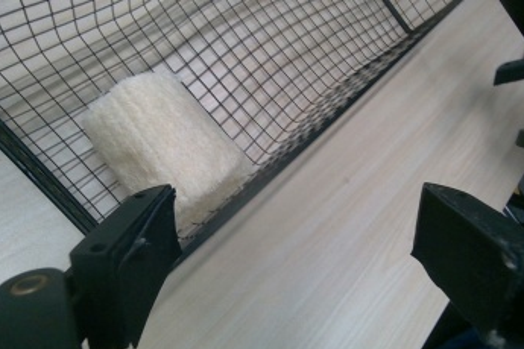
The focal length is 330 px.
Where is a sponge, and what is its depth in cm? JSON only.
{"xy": [163, 144], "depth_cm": 16.5}
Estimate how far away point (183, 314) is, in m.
0.212
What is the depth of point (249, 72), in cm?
26.8
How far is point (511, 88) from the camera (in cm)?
42.1
